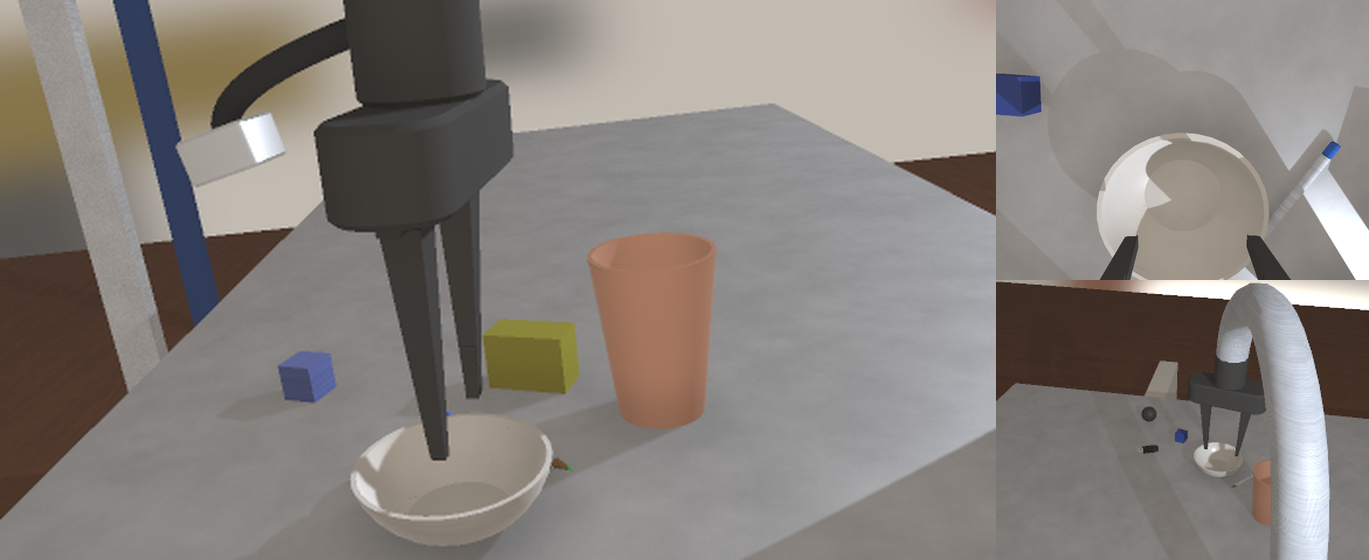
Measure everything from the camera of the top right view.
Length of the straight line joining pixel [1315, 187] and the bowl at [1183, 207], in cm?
The distance is about 9.9 centimeters.
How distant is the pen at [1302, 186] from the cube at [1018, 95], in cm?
I'd say 19.7 centimeters.
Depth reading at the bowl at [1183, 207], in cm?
I'd estimate 20.8 centimeters.
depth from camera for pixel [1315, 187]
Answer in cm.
Estimated at 20.7 centimeters.
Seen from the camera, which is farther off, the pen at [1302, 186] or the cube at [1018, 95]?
The pen is farther.
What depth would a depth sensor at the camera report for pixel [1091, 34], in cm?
It's about 18.5 centimeters away.
